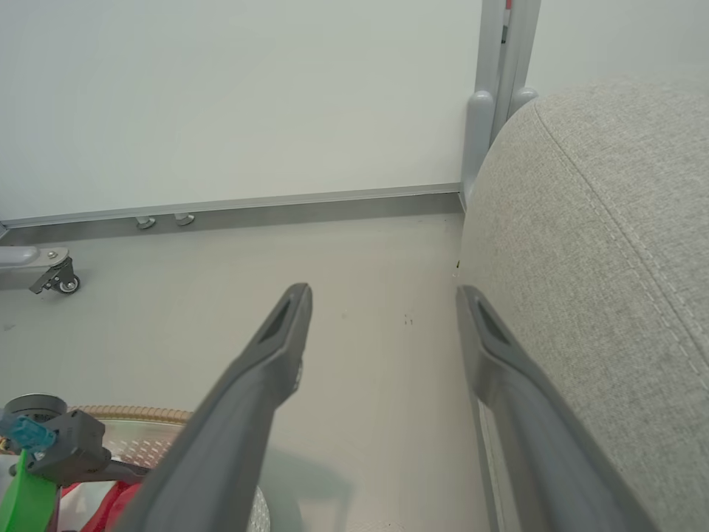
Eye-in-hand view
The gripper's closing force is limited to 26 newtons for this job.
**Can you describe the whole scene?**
Two grey gripper fingers point forward over a smooth, pale floor towards white panels with grey metal edging. A rounded, light grey fabric piece fills the right side, while a basket holding colourful items sits at the lower left. A leg with a caster wheel comes in from the left edge.

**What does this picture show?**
It shows two grey gripper fingers above a light floor, with white panels behind, a fabric-covered piece on the right and a basket at the lower left.

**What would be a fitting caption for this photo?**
A gripper reaches over a pale floor beside a grey upholstered piece and a basket of items.

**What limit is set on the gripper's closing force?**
The closing force is limited to 26 newtons.

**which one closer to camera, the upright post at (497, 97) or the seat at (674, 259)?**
The seat is nearer.

